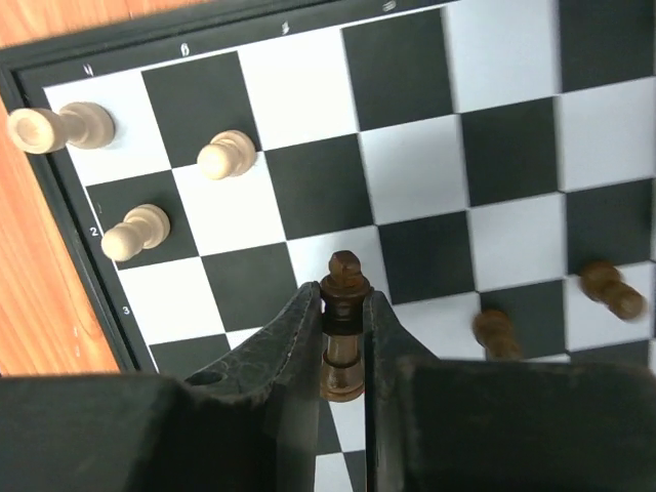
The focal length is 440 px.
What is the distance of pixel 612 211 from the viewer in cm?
15.9

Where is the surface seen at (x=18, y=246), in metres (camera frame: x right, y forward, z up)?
(-0.139, 0.208, 0.000)

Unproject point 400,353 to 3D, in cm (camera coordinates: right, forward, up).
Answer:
(1.5, 8.7, -2.1)

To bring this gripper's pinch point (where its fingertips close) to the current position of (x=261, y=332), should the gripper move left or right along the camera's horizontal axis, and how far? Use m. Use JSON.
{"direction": "left", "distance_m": 0.021}

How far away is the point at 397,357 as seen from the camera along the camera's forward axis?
0.280ft

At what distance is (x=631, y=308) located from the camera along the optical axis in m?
0.145

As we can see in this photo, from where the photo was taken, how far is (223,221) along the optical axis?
0.174m

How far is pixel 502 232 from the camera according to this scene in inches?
6.52

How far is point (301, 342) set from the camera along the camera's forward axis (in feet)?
0.313

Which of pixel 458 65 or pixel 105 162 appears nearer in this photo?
pixel 458 65

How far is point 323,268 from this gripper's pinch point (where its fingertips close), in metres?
0.029

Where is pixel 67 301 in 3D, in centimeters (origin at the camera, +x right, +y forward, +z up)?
(-12.2, 21.6, -2.6)

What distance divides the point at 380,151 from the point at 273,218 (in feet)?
0.159

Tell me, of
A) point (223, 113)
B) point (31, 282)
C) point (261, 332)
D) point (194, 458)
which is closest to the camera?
point (194, 458)

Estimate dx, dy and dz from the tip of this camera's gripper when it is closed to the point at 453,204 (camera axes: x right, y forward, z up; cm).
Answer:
(4.2, 1.4, 3.3)

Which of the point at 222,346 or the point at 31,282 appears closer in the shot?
the point at 222,346

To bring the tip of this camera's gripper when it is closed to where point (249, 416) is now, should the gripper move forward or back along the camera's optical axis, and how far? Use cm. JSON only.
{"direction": "back", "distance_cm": 10.1}

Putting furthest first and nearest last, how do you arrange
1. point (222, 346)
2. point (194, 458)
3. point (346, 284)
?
point (222, 346)
point (346, 284)
point (194, 458)

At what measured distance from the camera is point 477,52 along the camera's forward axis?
0.145 meters

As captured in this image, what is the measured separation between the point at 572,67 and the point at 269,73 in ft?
0.344

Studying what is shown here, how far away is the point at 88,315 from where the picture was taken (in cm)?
21.8

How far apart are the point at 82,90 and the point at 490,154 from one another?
0.485ft

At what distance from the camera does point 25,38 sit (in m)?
0.177

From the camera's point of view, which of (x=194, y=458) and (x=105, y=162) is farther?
(x=105, y=162)

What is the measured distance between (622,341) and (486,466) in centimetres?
19.1

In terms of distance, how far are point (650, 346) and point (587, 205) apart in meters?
0.074

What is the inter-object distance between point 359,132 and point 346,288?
5.8 cm
